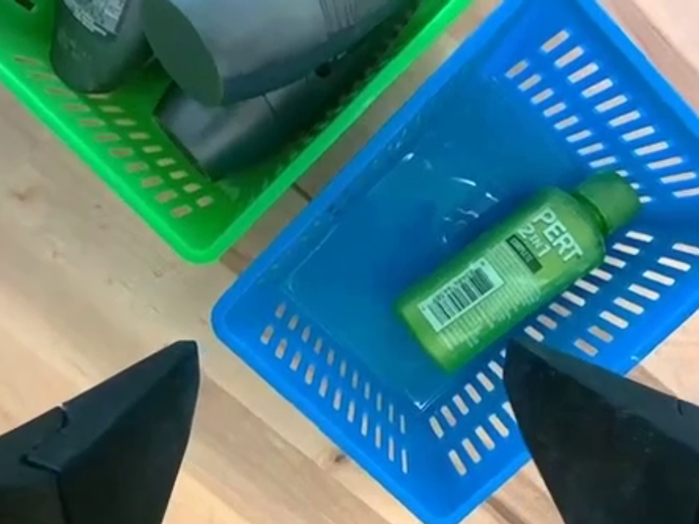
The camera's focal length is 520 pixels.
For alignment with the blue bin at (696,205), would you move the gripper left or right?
Right
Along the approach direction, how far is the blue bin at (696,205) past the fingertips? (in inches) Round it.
3 inches
